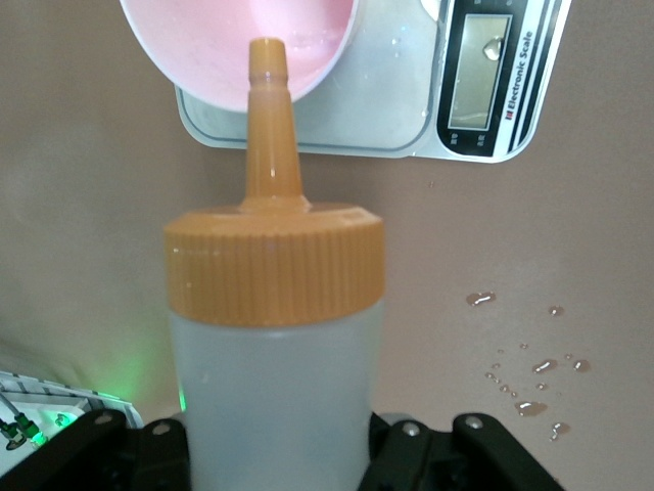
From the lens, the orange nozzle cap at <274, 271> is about 89 mm away.
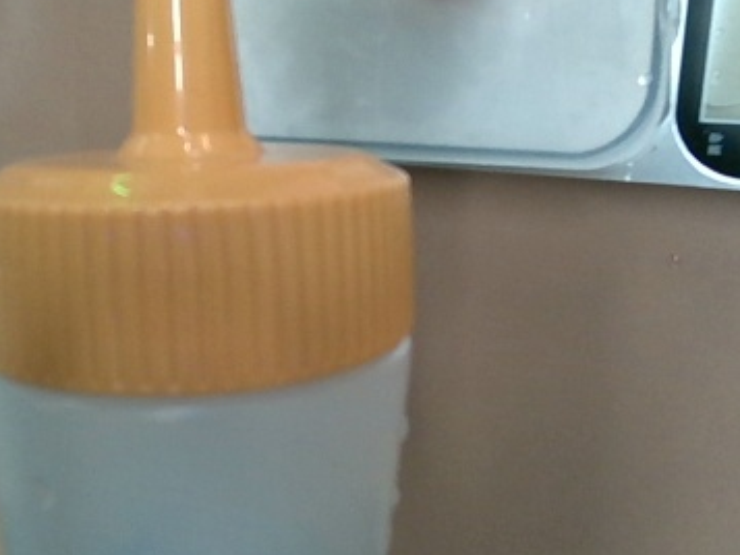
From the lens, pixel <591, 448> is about 272 mm away.
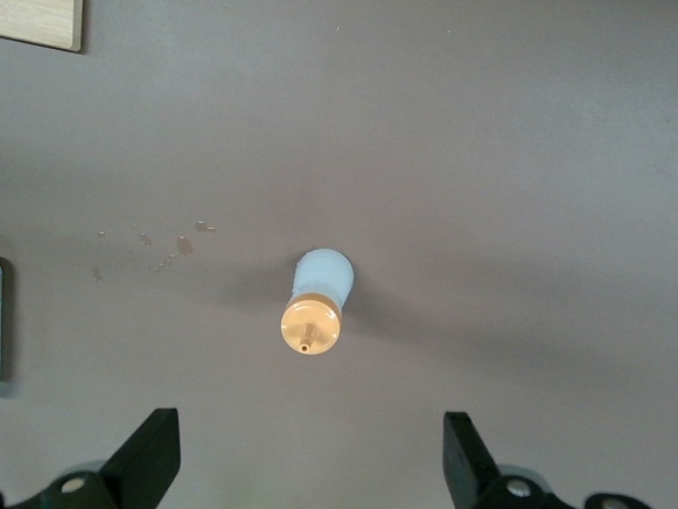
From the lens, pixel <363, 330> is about 573 mm away.
